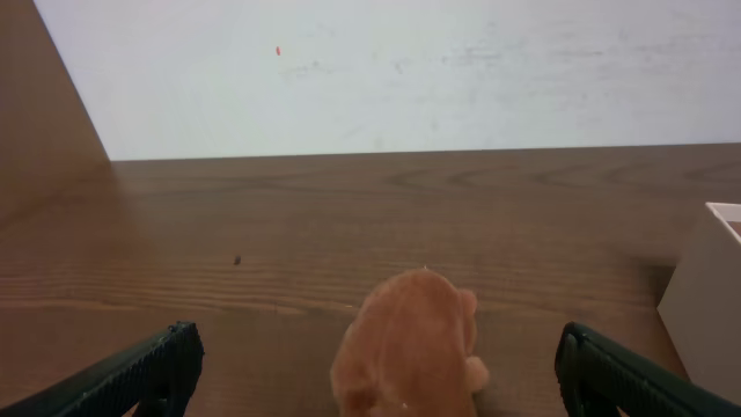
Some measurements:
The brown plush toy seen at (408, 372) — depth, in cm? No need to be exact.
I'd estimate 20 cm.
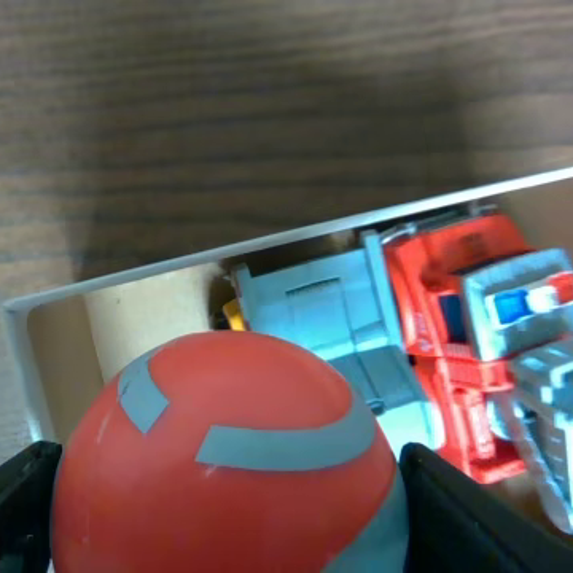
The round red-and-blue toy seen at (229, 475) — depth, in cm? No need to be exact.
I'd estimate 7 cm.
